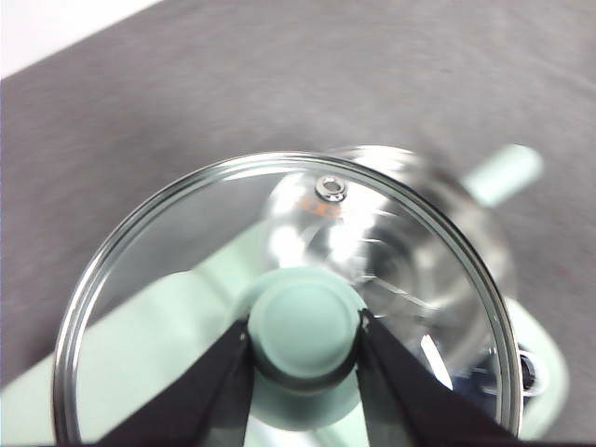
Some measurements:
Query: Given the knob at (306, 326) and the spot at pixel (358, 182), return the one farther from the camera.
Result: the spot at pixel (358, 182)
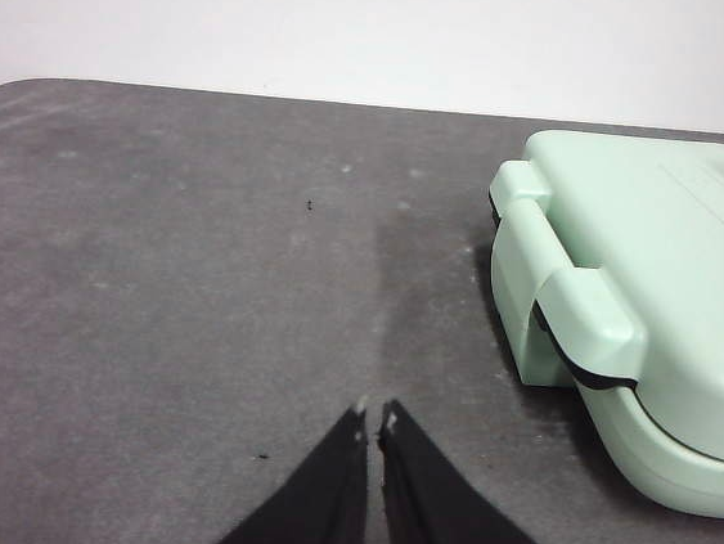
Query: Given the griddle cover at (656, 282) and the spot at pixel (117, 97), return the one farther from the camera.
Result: the spot at pixel (117, 97)
